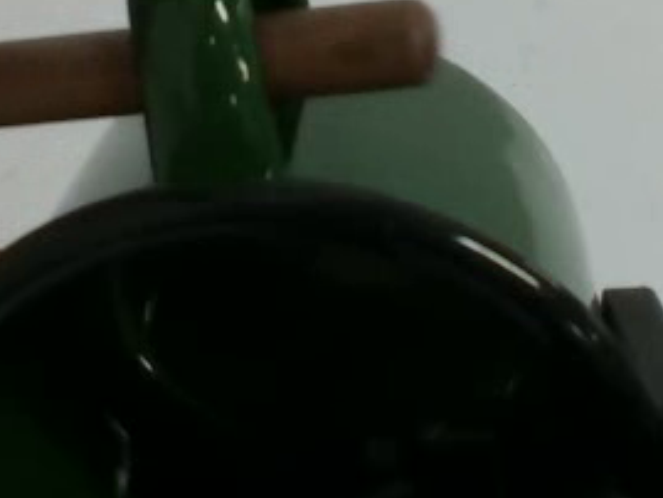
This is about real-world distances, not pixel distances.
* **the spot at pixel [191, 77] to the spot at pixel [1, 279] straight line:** 3 cm.
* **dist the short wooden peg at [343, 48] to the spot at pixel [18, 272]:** 4 cm.
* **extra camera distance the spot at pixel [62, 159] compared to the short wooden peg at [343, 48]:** 18 cm.
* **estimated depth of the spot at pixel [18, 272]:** 15 cm.
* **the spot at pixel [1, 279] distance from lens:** 15 cm.
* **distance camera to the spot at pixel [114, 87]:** 16 cm.
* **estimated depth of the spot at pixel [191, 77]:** 15 cm.
